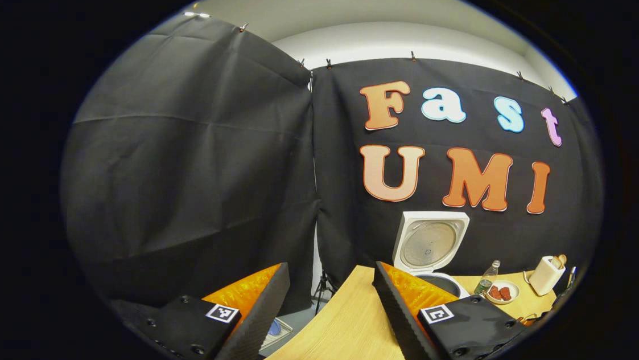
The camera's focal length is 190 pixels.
1. Of the rice cooker at column 431, row 247 and the point at column 262, row 257, which one is farther from the camera?
point at column 262, row 257
2. How far from the camera would you say the point at column 415, row 129 is? (in cm) Digits only.
76
3. Judge whether the point at column 207, row 153 lies more than 29 centimetres away from the camera. Answer yes or no.
yes
